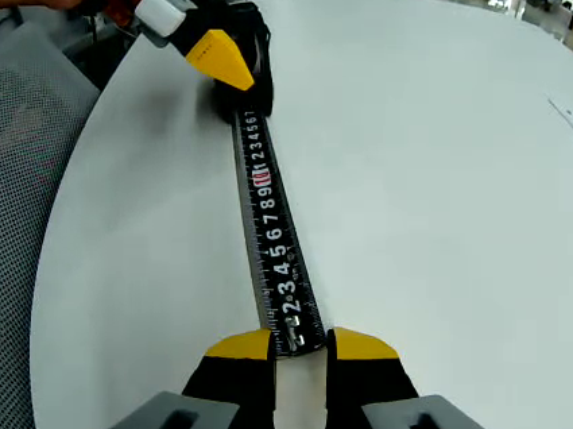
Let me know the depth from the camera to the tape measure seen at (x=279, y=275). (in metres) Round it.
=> 0.13 m from the camera.
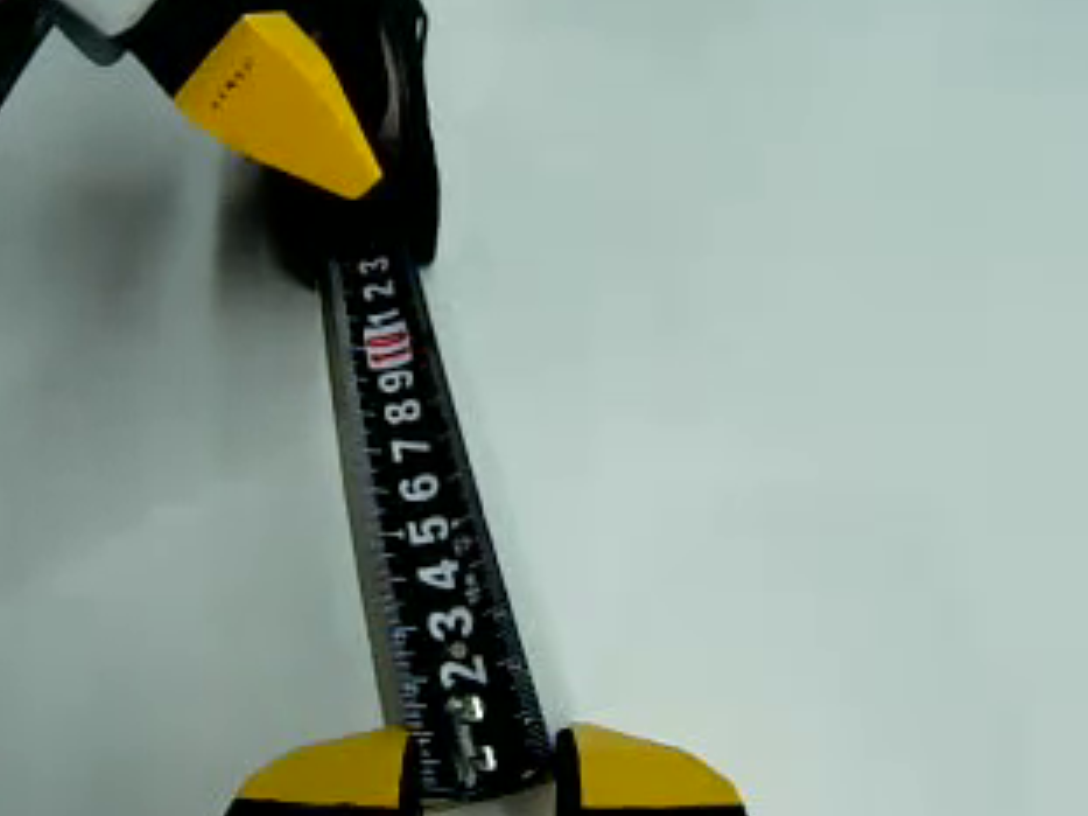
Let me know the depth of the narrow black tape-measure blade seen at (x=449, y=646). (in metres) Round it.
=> 0.12 m from the camera.
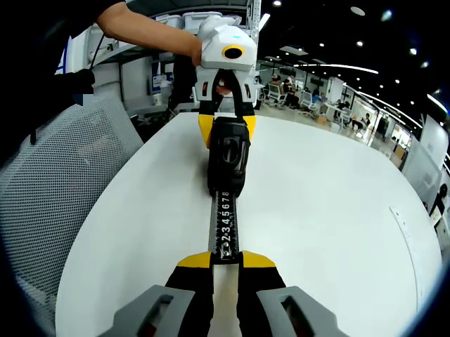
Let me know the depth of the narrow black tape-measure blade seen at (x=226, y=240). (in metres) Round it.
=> 0.13 m from the camera.
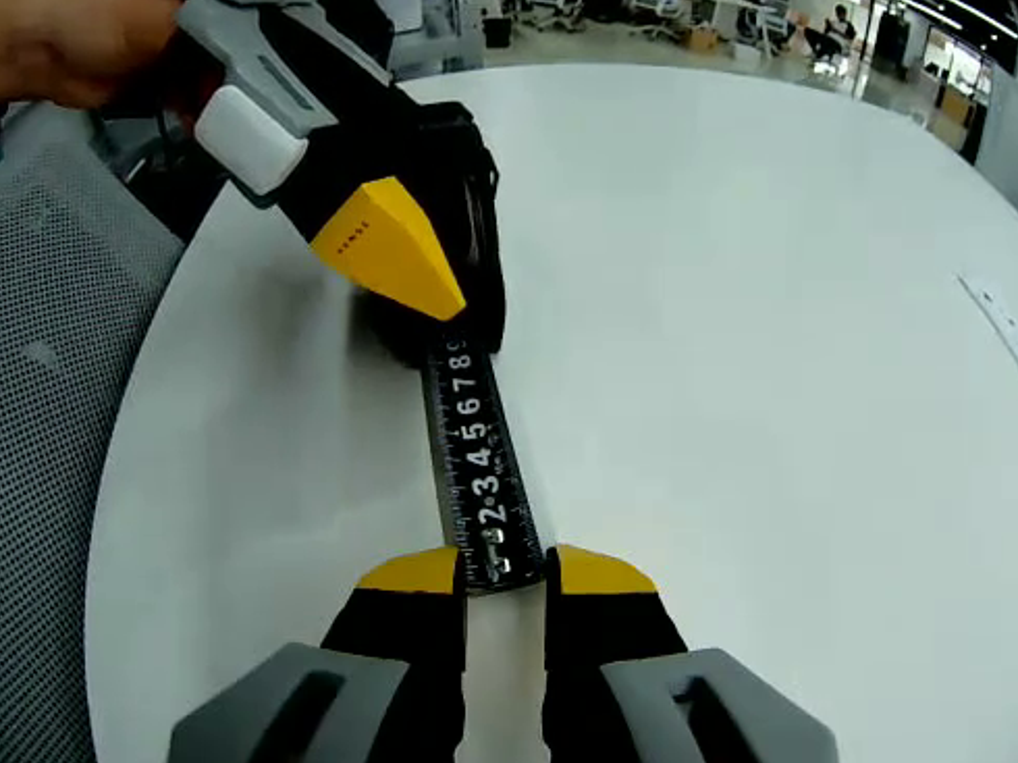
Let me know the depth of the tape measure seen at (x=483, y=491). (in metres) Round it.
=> 0.12 m from the camera.
